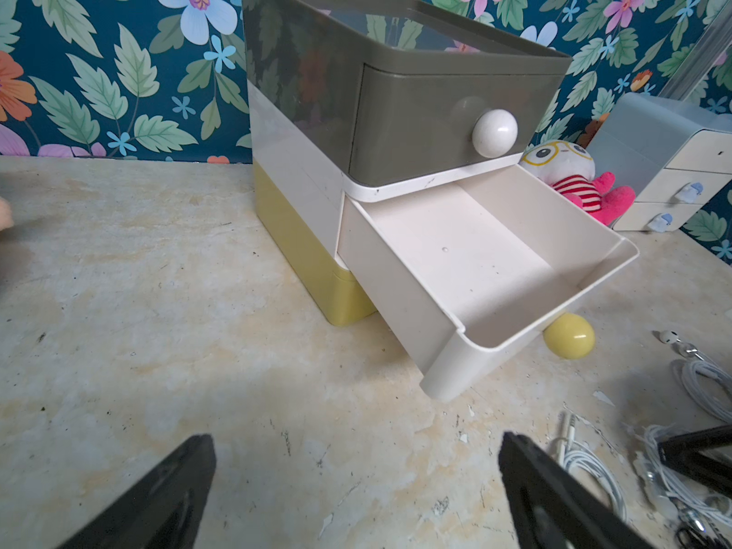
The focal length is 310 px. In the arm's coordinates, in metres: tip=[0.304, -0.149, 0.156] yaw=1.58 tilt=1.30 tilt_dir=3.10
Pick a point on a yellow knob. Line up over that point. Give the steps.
Yellow knob: pixel (567, 336)
Where the gripper would land: (321, 541)
Gap right in the image ≈ 0.131 m
Gap up in the image ≈ 0.078 m
Image right, in the arm's axes = (cos(yaw), sin(yaw)) = (cos(1.58), sin(1.58)) = (-0.009, 1.000)
Image up, in the arm's axes = (-sin(yaw), cos(yaw)) = (-1.000, -0.009)
Move = gap right * image right + gap up * image up = 0.131 * (-0.009, 1.000) + 0.078 * (-1.000, -0.009) = (-0.079, 0.130) m
Target = tip + move = (0.304, -0.149) + (-0.079, 0.130) = (0.225, -0.019) m
Distance to move = sqrt((-0.079)^2 + 0.130^2) = 0.152 m
Already lined up (within 0.02 m)? 0.152 >= 0.02, so no
